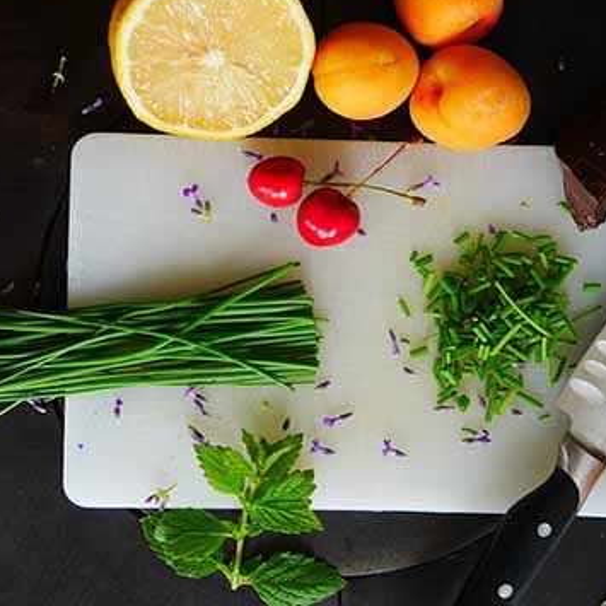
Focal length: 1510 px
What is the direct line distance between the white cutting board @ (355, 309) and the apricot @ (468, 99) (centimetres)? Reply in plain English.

The Euclidean distance from the white cutting board @ (355, 309) to the apricot @ (468, 99) measures 9.2 cm.

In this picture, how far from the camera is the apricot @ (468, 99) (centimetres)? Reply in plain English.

The apricot @ (468, 99) lies at roughly 49.1 cm from the camera.

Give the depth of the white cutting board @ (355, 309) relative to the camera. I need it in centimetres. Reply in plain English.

The distance from the camera to the white cutting board @ (355, 309) is 53.9 cm.

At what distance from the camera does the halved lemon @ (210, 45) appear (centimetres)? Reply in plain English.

From where the picture was taken, the halved lemon @ (210, 45) is about 49.6 cm away.

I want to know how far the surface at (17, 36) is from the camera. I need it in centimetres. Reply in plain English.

From where the picture was taken, the surface at (17, 36) is about 54.7 cm away.

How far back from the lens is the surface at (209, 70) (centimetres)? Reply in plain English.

The depth at the surface at (209, 70) is 49.9 cm.

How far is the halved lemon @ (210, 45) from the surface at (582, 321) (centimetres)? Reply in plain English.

The halved lemon @ (210, 45) and the surface at (582, 321) sit about 16.5 cm from each other.

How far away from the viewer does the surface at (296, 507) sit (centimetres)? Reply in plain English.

The surface at (296, 507) appears at a camera distance of 52.3 cm.

